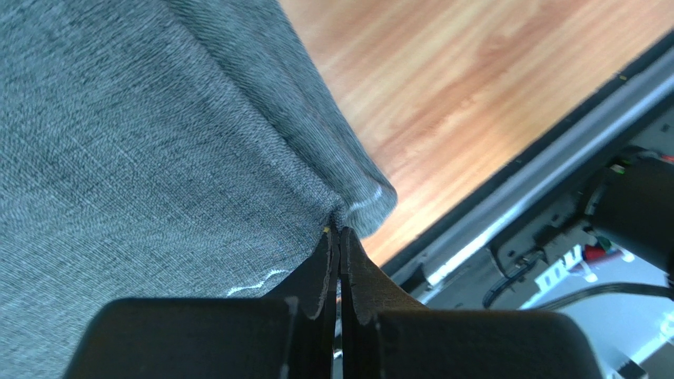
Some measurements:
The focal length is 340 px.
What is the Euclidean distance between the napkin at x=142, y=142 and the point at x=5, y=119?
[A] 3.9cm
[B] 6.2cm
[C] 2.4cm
[A]
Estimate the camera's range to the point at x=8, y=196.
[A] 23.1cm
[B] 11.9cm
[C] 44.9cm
[B]
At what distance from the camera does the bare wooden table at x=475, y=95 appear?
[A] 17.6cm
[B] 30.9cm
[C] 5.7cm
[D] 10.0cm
[A]
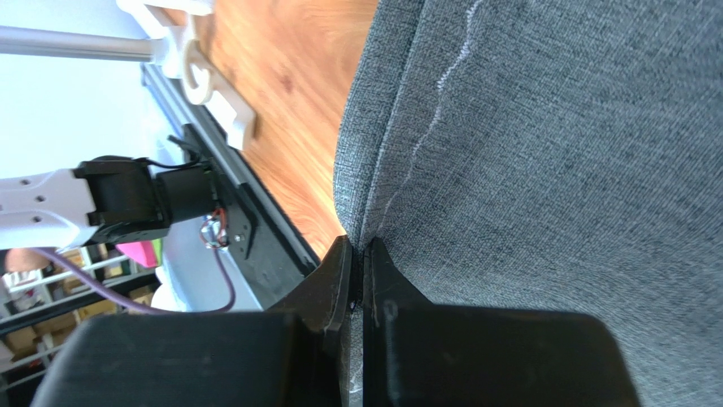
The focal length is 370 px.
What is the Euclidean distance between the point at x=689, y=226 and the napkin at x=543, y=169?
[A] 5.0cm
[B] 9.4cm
[A]
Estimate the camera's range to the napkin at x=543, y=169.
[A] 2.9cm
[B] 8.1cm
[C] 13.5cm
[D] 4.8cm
[C]
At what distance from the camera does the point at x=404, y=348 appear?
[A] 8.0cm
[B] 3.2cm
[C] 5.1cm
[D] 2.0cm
[B]
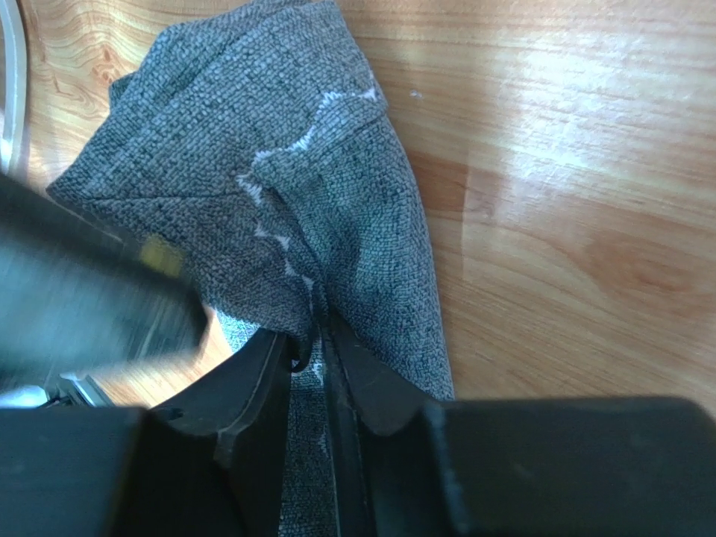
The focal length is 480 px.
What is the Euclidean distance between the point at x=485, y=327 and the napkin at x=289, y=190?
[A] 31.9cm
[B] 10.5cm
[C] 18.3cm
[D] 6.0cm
[D]
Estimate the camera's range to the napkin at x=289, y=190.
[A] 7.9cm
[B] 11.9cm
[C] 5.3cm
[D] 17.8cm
[B]
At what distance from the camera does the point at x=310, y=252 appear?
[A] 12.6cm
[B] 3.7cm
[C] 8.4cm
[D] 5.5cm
[A]
